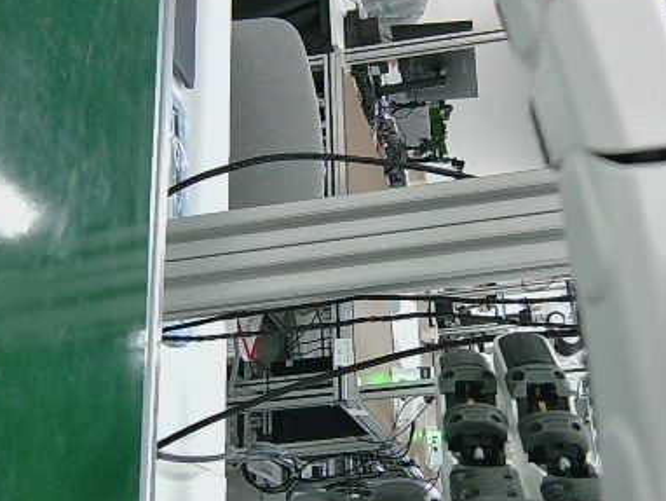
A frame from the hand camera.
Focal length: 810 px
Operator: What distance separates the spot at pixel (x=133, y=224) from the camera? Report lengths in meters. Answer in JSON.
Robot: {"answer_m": 0.350}
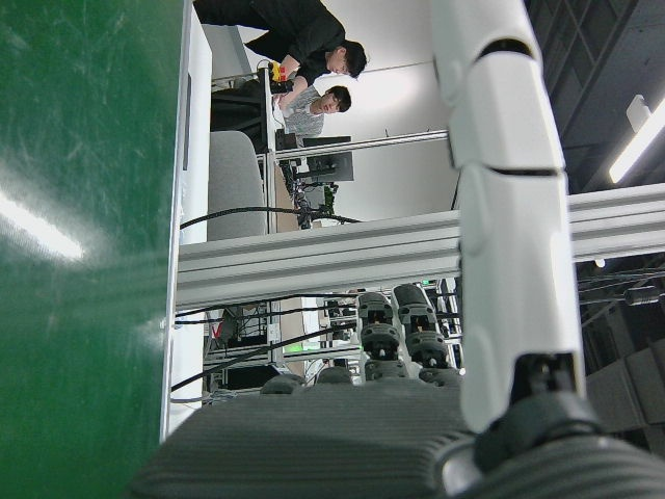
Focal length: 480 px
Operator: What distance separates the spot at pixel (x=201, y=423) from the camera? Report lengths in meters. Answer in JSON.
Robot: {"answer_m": 0.086}
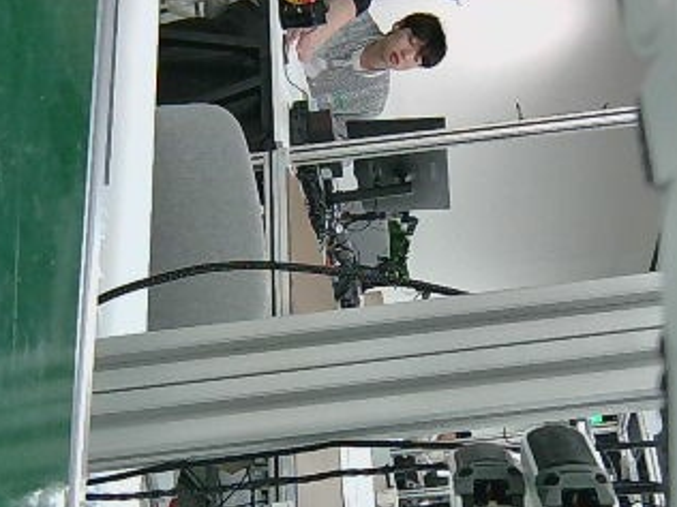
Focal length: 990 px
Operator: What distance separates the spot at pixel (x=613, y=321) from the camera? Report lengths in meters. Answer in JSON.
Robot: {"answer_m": 0.459}
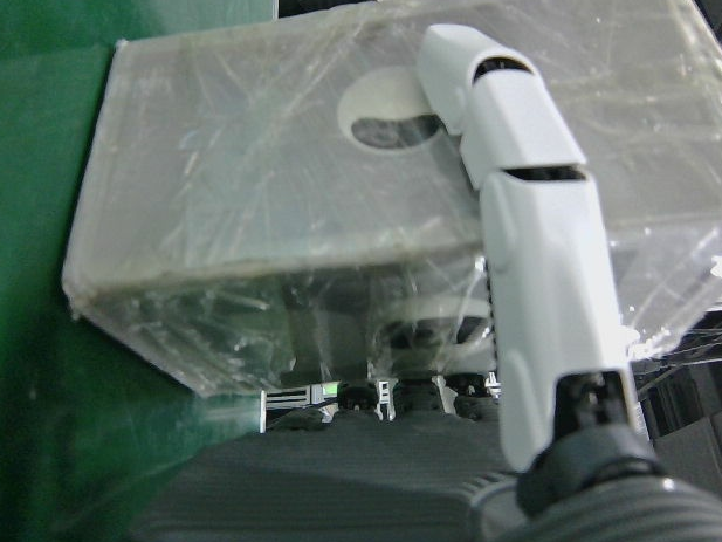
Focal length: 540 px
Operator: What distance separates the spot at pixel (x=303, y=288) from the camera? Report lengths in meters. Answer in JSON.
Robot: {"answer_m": 0.105}
